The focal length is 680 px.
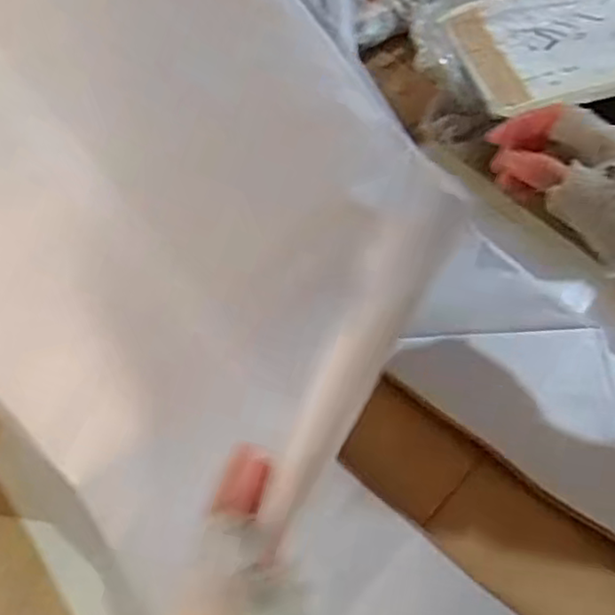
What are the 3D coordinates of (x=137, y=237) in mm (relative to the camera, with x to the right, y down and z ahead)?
(-124, -51, 505)

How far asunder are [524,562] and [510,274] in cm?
23.2

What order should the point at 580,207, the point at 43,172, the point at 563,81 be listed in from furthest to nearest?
the point at 563,81
the point at 43,172
the point at 580,207

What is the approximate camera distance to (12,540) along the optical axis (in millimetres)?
514

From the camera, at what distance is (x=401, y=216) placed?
1.698 feet

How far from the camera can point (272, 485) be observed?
39.0 centimetres

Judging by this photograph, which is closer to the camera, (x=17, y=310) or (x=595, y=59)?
(x=17, y=310)

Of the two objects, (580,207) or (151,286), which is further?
(151,286)

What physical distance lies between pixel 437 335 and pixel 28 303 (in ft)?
1.020

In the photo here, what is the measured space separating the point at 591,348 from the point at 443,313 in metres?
0.124

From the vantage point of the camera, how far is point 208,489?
51.5cm

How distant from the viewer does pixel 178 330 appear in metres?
0.519

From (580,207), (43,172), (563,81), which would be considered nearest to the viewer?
(580,207)

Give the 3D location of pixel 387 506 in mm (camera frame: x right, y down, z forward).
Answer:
(56, 140, 469)

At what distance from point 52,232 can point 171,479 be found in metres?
0.201

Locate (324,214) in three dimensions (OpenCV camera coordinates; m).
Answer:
(0.013, -0.070, 0.514)

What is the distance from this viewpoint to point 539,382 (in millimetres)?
518

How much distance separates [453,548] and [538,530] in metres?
0.060

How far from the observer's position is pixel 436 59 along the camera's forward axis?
2.223 ft

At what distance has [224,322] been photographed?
1.718 feet

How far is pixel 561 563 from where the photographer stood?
1.443ft

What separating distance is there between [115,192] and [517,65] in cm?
41.3
